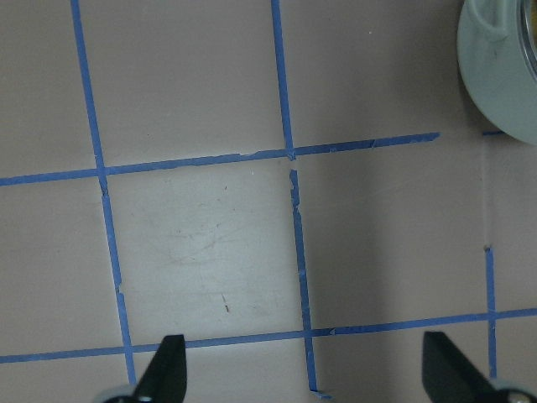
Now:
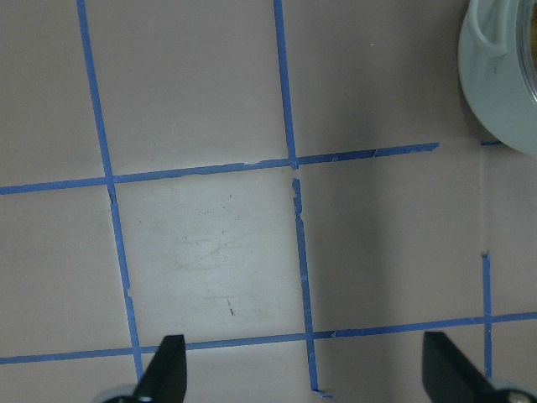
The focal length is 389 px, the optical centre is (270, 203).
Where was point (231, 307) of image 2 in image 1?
[226, 304]
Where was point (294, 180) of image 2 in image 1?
[292, 171]
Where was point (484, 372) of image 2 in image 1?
[488, 371]
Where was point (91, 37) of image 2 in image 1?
[83, 25]
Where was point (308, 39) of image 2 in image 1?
[305, 27]
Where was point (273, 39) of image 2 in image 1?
[269, 27]
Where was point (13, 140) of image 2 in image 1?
[2, 131]
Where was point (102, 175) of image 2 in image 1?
[94, 166]
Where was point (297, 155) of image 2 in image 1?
[294, 146]
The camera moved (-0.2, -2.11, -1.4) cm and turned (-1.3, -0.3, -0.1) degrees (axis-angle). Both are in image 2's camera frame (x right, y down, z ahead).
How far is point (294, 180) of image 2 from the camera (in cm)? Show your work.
Same point in image 1: (292, 171)
Lens distortion: small
With the camera's turn undone = (292, 171) rotated by (1.3, 0.3, 0.1) degrees = (294, 162)
Parallax in y = 162 - 180 = -18 px
Pixels from centre = 162 - 203 = -41 px
Depth = (focal length * move down - pixels from centre * move ahead) / parallax = (389 * (-2.11) - (-41) * (-1.4)) / (-18) = (-820.79 - 57.4) / (-18) = -878.19 / (-18) = 48.8 cm
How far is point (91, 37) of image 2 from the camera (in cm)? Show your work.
Same point in image 1: (83, 25)
Lens distortion: small
With the camera's turn undone = (83, 25) rotated by (1.3, 0.3, 0.1) degrees = (84, 14)
Parallax in y = 14 - 37 = -23 px
Pixels from centre = 14 - 203 = -189 px
Depth = (focal length * move down - pixels from centre * move ahead) / parallax = (389 * (-2.11) - (-189) * (-1.4)) / (-23) = (-820.79 - 264.6) / (-23) = -1085.39 / (-23) = 47.2 cm
